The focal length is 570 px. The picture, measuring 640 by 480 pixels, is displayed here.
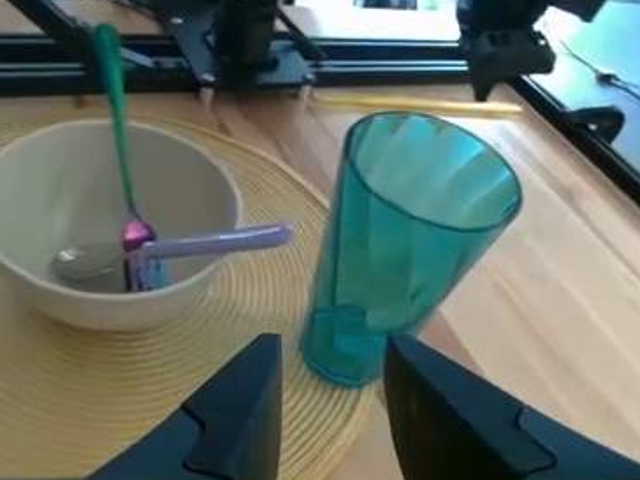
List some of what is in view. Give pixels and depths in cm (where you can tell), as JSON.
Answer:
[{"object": "white ribbed bowl", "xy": [109, 232]}, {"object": "teal tumbler", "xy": [407, 257], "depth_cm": 26.6}, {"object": "green-handled utensil", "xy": [116, 99], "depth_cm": 37.1}, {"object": "purple-handled spoon", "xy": [215, 243], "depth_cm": 31.1}]

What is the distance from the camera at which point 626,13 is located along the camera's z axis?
3932 mm

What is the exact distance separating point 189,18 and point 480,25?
11.71 inches

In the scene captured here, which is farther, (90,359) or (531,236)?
(531,236)

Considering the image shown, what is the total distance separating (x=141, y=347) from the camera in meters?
0.343

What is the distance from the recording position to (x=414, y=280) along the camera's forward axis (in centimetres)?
27.7

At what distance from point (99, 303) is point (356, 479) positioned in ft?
0.574

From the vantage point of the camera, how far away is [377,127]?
303 millimetres

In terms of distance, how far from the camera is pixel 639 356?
1.524 ft

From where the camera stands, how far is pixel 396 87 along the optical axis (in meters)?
0.671

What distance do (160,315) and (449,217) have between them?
16.9cm

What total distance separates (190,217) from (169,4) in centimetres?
34.4

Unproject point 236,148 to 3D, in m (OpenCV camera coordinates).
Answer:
(-0.075, -0.081, 0.507)

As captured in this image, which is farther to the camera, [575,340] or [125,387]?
[575,340]

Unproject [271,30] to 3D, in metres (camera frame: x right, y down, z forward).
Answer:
(-0.048, -0.202, 0.555)

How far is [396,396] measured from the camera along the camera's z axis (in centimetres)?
9.6

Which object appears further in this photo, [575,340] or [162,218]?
[575,340]

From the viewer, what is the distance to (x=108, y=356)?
0.333 meters
